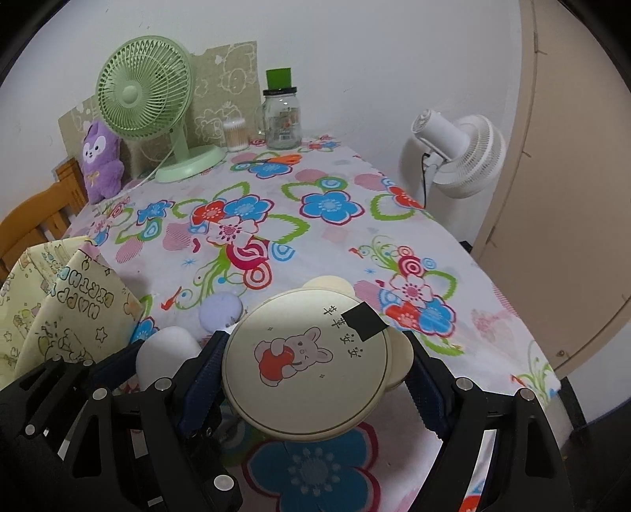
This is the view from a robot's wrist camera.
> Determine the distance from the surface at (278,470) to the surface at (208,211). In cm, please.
Approximately 31.6 centimetres.
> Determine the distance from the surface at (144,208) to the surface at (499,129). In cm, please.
Approximately 126.5 centimetres.
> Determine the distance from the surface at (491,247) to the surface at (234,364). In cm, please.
Approximately 135.8 centimetres.
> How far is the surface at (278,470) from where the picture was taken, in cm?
Approximately 11.1 centimetres.
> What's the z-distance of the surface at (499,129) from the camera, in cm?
Approximately 68.7 centimetres.
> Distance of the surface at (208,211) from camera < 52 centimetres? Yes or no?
Yes.
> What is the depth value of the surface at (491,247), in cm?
Approximately 102.8 centimetres.
